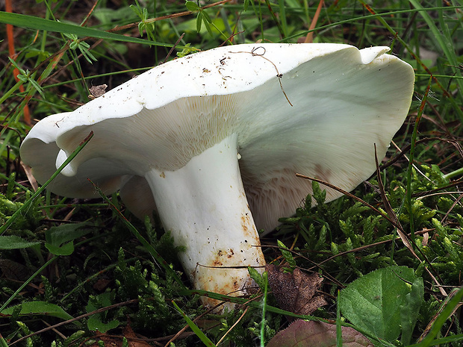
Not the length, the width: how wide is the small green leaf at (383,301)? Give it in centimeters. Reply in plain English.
The physical width of the small green leaf at (383,301) comes out to 2.2 cm.

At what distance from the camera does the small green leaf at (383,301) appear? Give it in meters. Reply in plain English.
The distance from the camera to the small green leaf at (383,301) is 0.172 m.

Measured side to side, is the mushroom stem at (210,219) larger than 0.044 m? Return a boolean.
false

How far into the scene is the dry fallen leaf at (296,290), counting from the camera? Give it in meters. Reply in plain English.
The dry fallen leaf at (296,290) has a depth from the camera of 0.186 m.

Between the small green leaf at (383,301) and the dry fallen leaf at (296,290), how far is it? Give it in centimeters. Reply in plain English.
Between the dry fallen leaf at (296,290) and the small green leaf at (383,301), the distance is 2.6 cm.

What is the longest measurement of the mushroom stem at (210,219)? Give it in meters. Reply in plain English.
At its longest, the mushroom stem at (210,219) measures roughly 0.050 m.

